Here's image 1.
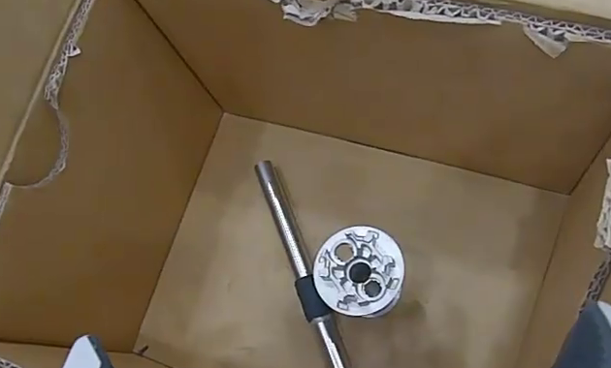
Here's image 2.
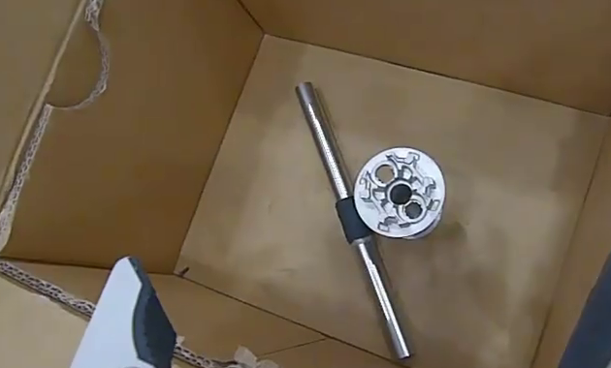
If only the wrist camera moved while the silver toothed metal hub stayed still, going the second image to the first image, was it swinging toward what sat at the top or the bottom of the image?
The top.

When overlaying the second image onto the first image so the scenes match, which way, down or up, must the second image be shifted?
Down.

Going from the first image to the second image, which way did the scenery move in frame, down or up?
Up.

